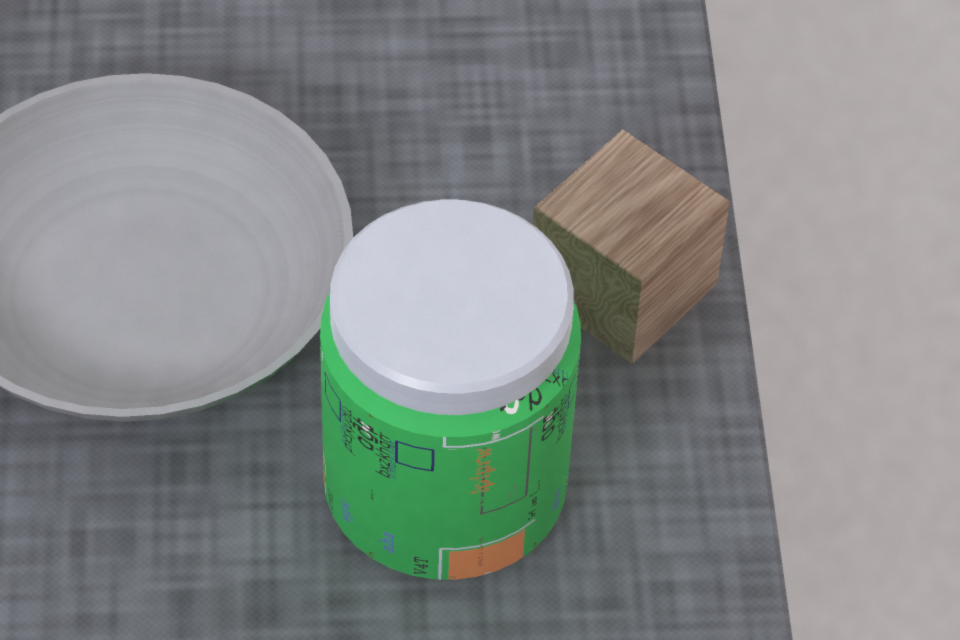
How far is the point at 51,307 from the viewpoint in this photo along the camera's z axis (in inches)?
39.60

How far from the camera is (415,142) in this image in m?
1.060

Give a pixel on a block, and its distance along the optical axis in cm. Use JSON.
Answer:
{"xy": [634, 242], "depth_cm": 97.6}

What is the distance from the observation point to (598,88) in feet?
3.536

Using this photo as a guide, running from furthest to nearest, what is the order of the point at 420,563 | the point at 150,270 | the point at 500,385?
the point at 150,270 → the point at 420,563 → the point at 500,385

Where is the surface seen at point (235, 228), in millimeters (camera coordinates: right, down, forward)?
(-85, -32, 1027)

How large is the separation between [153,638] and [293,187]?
6.85 inches

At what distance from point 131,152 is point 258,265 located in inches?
2.50

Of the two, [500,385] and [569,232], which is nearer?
[500,385]

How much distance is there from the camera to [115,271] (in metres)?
1.016

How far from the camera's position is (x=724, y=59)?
1938mm

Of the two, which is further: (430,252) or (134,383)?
(134,383)

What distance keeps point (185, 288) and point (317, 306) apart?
5.5cm

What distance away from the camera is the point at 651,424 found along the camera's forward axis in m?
0.989

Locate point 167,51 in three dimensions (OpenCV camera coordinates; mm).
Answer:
(-115, -98, 1082)

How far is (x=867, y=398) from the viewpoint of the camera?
5.832 ft

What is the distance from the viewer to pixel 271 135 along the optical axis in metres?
1.023

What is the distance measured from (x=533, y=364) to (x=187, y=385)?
6.28 inches
